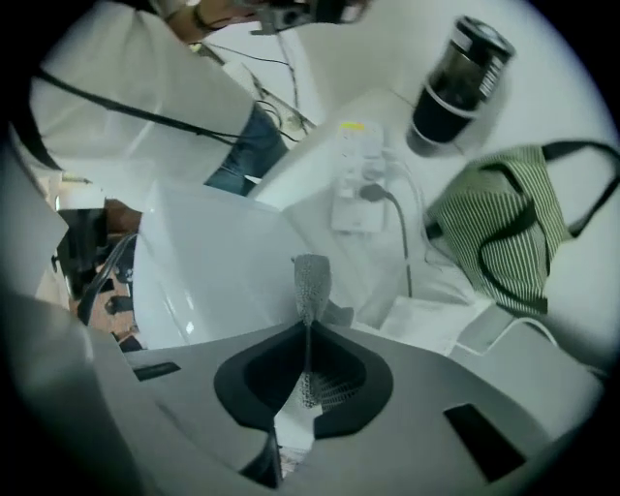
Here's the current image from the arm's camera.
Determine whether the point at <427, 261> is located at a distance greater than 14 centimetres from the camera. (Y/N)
Y

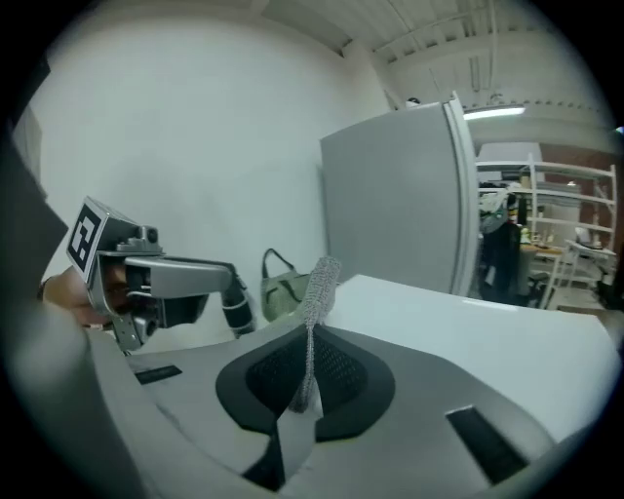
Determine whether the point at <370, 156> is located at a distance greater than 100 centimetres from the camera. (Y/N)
N

